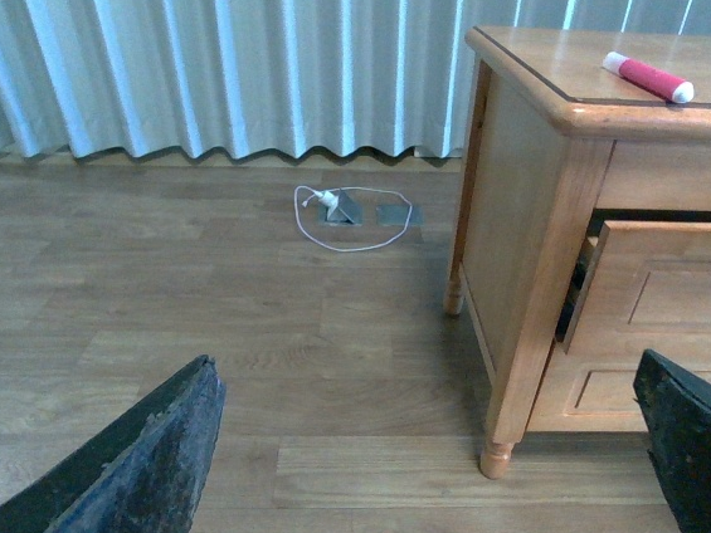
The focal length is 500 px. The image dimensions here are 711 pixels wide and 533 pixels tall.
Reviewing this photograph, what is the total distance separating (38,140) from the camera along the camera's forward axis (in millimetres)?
1586

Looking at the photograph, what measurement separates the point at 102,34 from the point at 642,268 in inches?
57.27

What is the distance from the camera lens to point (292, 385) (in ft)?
2.729

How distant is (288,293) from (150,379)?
1.052 ft

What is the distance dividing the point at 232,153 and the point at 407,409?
1.099 metres

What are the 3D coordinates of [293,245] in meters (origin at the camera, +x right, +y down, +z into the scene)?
(-0.148, -0.050, 1.219)

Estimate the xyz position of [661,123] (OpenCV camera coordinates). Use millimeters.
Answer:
(235, -110, 376)

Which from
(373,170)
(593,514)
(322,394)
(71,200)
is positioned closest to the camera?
(593,514)

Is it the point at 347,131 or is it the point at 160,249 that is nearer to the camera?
the point at 160,249

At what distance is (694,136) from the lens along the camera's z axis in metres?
0.382

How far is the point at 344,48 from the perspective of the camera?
1422 millimetres

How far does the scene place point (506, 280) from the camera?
59.1 centimetres

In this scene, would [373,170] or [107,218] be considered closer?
[107,218]

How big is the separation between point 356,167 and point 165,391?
1.608 m

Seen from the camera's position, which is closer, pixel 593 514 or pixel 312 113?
pixel 593 514

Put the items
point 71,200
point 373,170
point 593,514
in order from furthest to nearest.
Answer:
1. point 373,170
2. point 71,200
3. point 593,514

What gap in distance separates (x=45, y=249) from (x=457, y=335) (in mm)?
949

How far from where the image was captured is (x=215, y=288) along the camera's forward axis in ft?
3.477

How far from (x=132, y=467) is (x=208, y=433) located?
2.4 cm

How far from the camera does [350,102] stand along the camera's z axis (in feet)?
4.953

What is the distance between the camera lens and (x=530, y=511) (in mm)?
642

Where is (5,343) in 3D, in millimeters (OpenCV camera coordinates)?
(-624, 138, 909)

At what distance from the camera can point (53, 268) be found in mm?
1110
